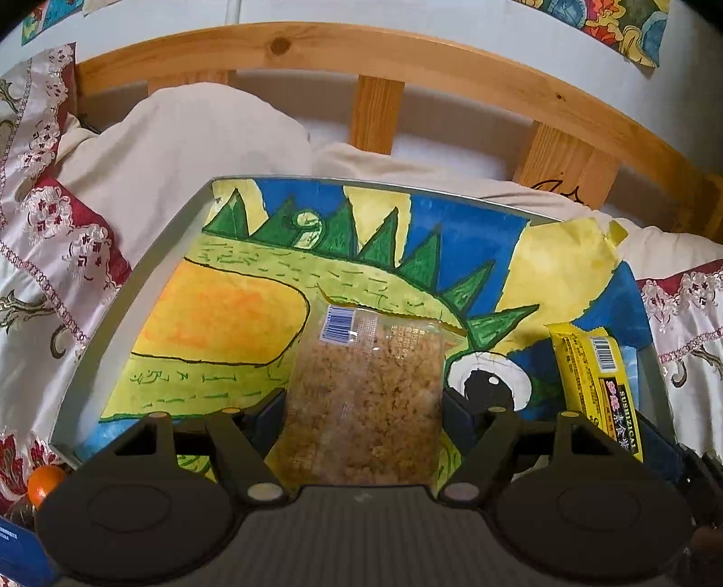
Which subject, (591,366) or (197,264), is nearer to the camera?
(591,366)

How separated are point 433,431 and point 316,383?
0.057 meters

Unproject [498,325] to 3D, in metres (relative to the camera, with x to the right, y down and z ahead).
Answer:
(0.090, 0.008, 0.214)

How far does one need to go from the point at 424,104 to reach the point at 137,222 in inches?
12.02

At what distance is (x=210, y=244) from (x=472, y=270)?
207mm

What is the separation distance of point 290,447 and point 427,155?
12.95 inches

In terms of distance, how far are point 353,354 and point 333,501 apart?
0.103 meters

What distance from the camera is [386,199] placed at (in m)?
0.257

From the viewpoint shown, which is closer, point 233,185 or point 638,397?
point 638,397

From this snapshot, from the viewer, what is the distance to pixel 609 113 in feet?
0.773

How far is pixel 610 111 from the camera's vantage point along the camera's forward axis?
23.4 cm

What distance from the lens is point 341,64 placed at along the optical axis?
0.850ft

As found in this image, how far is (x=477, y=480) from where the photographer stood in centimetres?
6.2

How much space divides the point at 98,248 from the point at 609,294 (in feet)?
1.339

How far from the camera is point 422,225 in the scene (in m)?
0.254

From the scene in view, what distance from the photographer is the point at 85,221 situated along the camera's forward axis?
0.200 metres

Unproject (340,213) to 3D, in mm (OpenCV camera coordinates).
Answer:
(-19, -80, 257)

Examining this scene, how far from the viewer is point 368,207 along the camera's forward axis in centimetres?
25.7

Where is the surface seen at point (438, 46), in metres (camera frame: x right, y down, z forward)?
(0.070, -0.251, 0.234)

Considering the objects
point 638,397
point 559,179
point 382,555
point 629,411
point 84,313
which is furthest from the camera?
point 559,179

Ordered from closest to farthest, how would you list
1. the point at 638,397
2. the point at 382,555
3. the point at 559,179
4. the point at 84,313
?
the point at 382,555 → the point at 638,397 → the point at 84,313 → the point at 559,179

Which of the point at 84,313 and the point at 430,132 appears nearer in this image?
the point at 84,313

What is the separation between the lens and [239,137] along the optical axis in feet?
0.847
